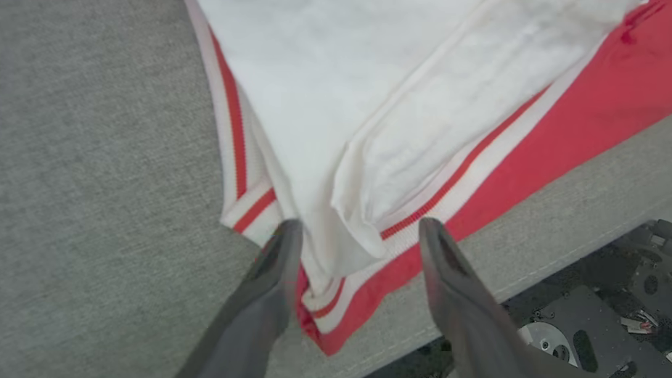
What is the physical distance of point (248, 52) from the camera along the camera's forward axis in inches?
4.08

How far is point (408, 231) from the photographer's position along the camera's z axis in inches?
4.97

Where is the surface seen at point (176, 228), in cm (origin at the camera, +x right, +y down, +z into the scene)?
(-5.1, 1.3, 11.3)

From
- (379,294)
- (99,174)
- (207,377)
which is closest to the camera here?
(207,377)

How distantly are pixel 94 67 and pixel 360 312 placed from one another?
0.114 metres

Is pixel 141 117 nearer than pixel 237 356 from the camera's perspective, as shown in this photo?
No

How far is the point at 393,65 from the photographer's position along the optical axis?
0.115 meters

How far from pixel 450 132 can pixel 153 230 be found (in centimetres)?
10.0

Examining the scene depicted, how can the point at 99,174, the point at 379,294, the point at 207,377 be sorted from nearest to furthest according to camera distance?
the point at 207,377 < the point at 99,174 < the point at 379,294

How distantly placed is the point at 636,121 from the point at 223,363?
0.623 feet

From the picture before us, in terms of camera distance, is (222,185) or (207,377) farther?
(222,185)

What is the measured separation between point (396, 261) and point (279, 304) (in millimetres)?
60

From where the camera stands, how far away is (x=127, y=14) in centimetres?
10.7

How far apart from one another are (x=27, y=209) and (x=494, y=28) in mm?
152

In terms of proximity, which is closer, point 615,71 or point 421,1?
point 421,1

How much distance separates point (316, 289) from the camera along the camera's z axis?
109 millimetres

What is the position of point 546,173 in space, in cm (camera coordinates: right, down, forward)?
(8.6, -0.7, 14.2)

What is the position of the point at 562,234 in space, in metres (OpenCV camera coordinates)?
(0.106, 0.021, 0.159)

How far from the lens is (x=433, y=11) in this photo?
11.6cm

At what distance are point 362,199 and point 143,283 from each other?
75mm

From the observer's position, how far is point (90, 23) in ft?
0.343

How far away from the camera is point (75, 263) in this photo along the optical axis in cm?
10.7

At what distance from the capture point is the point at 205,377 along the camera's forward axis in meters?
0.062
